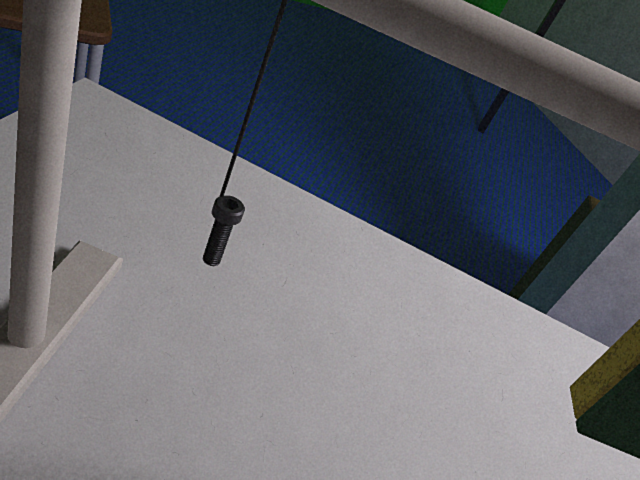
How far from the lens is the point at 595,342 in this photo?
0.517 m

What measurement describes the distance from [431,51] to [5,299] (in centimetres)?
28.3

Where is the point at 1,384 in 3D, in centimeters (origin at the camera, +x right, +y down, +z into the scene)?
(-15.6, 7.1, 29.3)

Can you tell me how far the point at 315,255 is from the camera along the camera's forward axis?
1.541 feet

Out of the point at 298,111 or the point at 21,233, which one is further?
the point at 298,111

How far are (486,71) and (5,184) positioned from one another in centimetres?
35.0

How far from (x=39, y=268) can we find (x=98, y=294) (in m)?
0.088

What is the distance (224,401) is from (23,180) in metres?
0.168

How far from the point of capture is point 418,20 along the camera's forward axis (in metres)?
0.175

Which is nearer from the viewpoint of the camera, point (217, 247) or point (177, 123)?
point (217, 247)

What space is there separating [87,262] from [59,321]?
0.160 ft

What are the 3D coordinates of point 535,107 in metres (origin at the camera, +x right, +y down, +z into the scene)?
(1.227, -0.755, 3.396)

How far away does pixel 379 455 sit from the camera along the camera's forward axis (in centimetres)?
35.4

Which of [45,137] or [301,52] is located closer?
[45,137]

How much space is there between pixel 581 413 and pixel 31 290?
252 mm

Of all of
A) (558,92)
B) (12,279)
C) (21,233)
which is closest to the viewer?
(558,92)

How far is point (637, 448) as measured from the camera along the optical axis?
0.779 ft

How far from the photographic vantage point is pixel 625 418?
0.229 meters

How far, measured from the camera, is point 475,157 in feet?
8.597

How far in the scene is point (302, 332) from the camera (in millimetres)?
405

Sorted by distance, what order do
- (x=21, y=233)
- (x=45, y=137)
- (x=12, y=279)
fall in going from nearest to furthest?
(x=45, y=137) < (x=21, y=233) < (x=12, y=279)

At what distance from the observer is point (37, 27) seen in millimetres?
202

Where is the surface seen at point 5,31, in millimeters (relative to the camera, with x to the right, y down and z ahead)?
(-1070, -709, 2028)
